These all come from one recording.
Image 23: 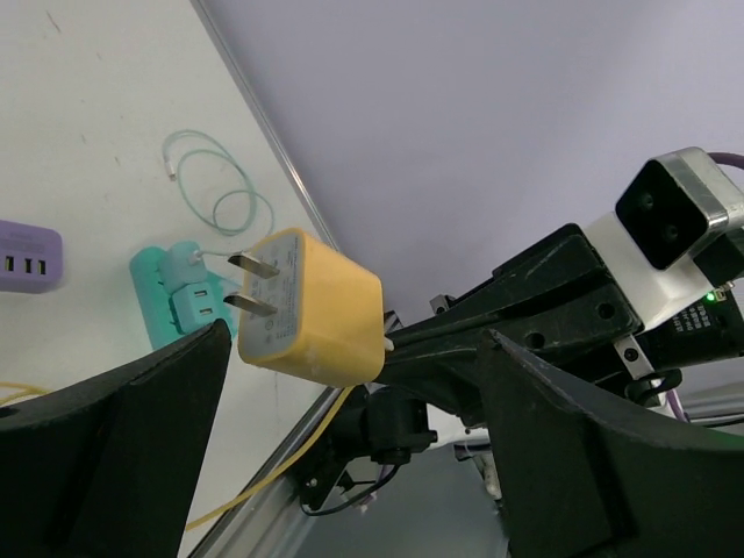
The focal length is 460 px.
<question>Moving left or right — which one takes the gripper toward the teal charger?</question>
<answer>Left</answer>
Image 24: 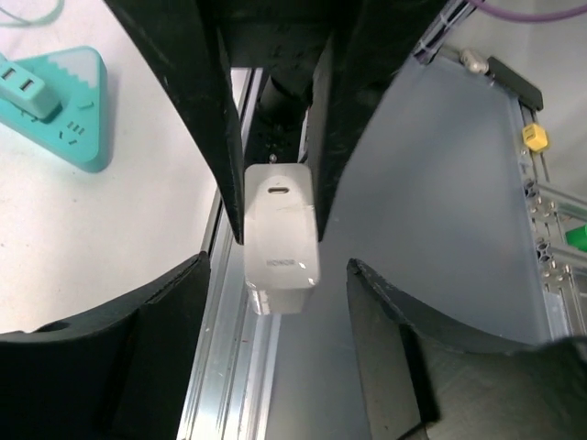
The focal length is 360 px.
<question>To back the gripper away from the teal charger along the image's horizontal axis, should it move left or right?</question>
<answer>Right</answer>
